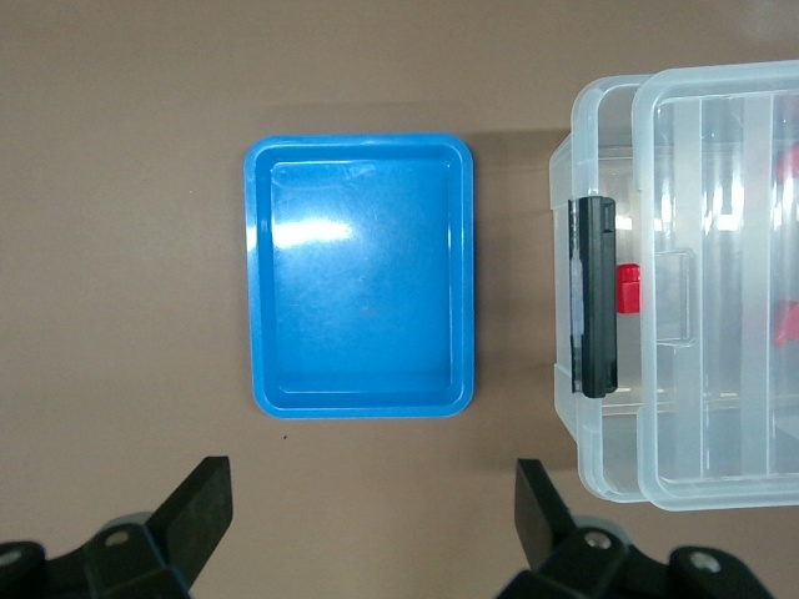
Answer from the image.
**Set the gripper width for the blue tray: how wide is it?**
10.4 in.

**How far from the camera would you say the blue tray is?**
23.4 in.

